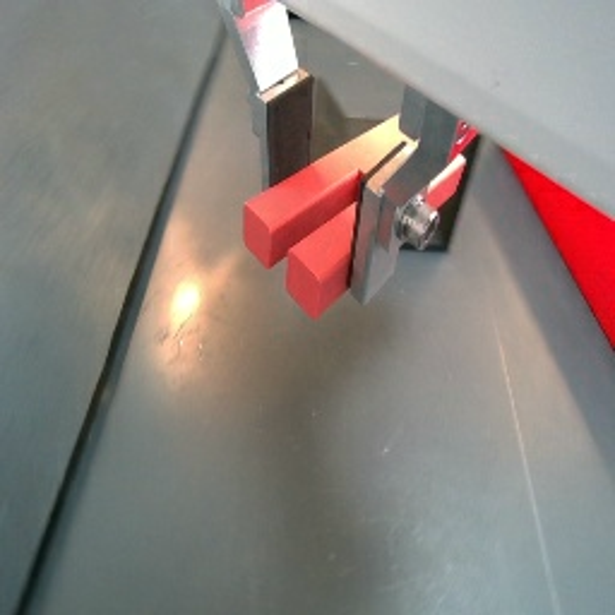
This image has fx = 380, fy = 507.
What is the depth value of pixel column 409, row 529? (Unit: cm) Pixel column 409, row 529 is at a depth of 19.2 centimeters.
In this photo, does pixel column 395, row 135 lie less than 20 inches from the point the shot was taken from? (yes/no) yes
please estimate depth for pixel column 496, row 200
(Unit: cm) In camera coordinates, pixel column 496, row 200 has a depth of 30.4 centimeters.
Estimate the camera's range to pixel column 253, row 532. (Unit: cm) The z-distance from the camera to pixel column 253, row 532 is 19.3 centimeters.
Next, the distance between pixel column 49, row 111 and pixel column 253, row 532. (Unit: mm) Straight-line distance, pixel column 49, row 111 to pixel column 253, row 532: 246 millimeters.
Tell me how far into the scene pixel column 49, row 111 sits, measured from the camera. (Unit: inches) From where the picture was taken, pixel column 49, row 111 is about 10.0 inches away.
